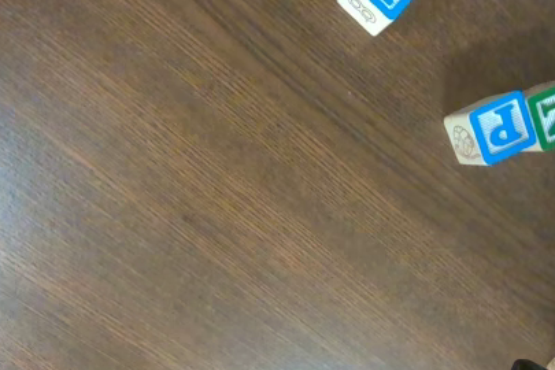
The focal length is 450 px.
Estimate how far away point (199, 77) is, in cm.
25.0
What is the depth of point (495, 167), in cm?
26.4
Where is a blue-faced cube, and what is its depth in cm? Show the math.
Location: (489, 128)
Opposite edges: (481, 100), (501, 160)
Size in the image = √((501 − 481)² + (160 − 100)²) = 63 px
True size ≈ 3.3 cm
Depth = focal length × true size ÷ size in the image = 450 × 3.3 ÷ 63 = 23.6 cm
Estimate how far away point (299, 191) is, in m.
0.263
